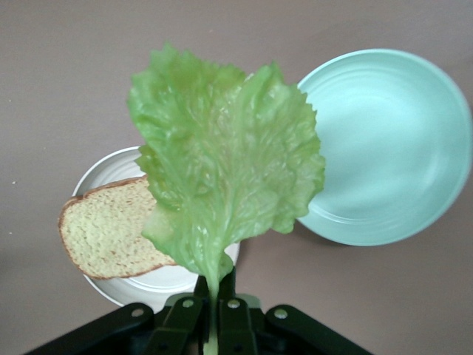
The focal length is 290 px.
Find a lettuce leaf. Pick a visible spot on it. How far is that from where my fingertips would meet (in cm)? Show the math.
Where the fingertips would meet: pixel (219, 283), depth ≈ 16.4 cm
Lettuce leaf: pixel (230, 159), depth ≈ 13.7 cm
Forward = object depth − fingertip depth = 13.7 − 16.4 = -2.7 cm
Right of the fingertips ≈ 0.7 cm
Down from the fingertips ≈ -6.9 cm
Straight-line distance = √(forward² + right² + down²) = √((-2.7)² + 0.7² + (-6.9)²) = 7.4 cm
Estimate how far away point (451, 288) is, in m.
0.333
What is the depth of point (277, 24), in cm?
30.3
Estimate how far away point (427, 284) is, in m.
0.334
